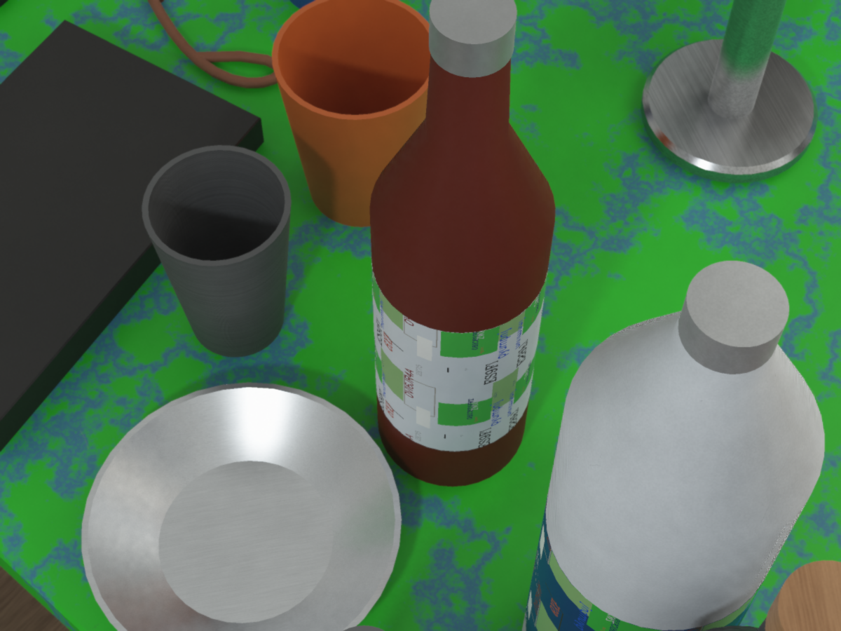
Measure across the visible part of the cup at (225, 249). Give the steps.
Real span: about 6.6 cm
Edges: (168, 276), (289, 220)
Span in pixels = sqrt((289 - 168)^2 + (276 - 220)^2) = 133 px
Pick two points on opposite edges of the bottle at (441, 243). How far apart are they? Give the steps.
Real span: about 7.3 cm
Edges: (371, 243), (551, 243)
Span in pixels = 551 - 371 = 180 px
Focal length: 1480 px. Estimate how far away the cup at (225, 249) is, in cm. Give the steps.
Depth = focal length * real span / span in pixels = 1480 * 6.6 / 133 = 73.4 cm
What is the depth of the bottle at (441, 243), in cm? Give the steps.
Depth = focal length * real span / span in pixels = 1480 * 7.3 / 180 = 60.0 cm
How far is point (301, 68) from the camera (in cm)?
78.7
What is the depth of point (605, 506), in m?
0.486
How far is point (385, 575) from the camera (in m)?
0.693
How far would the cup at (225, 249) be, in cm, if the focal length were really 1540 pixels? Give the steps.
Depth = focal length * real span / span in pixels = 1540 * 6.6 / 133 = 76.4 cm
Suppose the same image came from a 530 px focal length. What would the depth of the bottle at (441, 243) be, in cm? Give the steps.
Depth = focal length * real span / span in pixels = 530 * 7.3 / 180 = 21.5 cm
